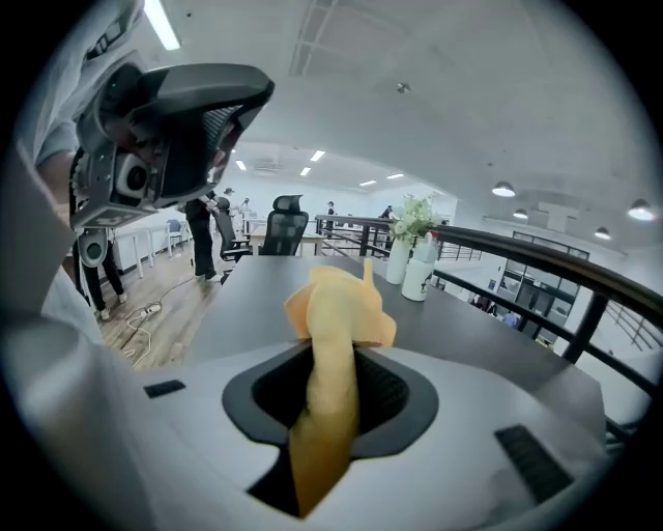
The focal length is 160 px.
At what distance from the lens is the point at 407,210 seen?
1.576ft

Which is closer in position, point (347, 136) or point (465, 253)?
point (347, 136)

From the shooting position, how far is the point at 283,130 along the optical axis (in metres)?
2.076

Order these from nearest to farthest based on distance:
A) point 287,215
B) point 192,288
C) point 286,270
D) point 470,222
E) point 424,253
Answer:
point 424,253 → point 286,270 → point 287,215 → point 192,288 → point 470,222

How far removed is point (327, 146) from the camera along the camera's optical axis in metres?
2.420

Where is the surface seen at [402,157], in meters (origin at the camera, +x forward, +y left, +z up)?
(2.788, -1.474, 2.209)

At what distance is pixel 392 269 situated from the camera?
58.9 cm

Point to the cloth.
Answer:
(334, 311)

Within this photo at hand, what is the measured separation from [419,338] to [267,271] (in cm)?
56.4

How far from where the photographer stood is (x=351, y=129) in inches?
91.31

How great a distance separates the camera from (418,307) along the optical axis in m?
0.436

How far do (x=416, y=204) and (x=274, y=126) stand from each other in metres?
2.841

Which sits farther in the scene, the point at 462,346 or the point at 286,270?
the point at 286,270

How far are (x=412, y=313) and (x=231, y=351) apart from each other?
1.451 feet

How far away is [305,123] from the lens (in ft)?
6.934

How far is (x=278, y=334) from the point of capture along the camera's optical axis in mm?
286

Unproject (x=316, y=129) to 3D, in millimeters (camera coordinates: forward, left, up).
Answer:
(2206, 282, 2276)

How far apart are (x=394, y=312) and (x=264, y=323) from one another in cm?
33.1
